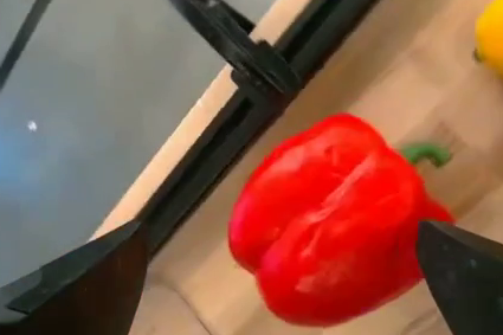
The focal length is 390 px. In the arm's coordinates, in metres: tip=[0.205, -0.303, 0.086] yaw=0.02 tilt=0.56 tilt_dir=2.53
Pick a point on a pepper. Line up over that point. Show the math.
Pepper: at (324, 223)
Spot straight below the gripper: (321, 222)
Error right in the image ≈ 0.001 m
Error up in the image ≈ 0.000 m
Image right, in the arm's axes = (cos(yaw), sin(yaw)) = (cos(0.02), sin(0.02)) = (1.000, 0.020)
Image up, in the arm's axes = (-sin(yaw), cos(yaw)) = (-0.020, 1.000)
Move = error right × image right + error up × image up = 0.001 × (1.000, 0.020) + 0.000 × (-0.020, 1.000) = (0.001, 0.000) m
Target = tip + move = (0.205, -0.303) + (0.001, 0.000) = (0.206, -0.303) m
Distance to move = √(0.001² + 0.000²) = 0.001 m
Lined up before the move (within 0.02 m)? 0.001 < 0.02, so yes
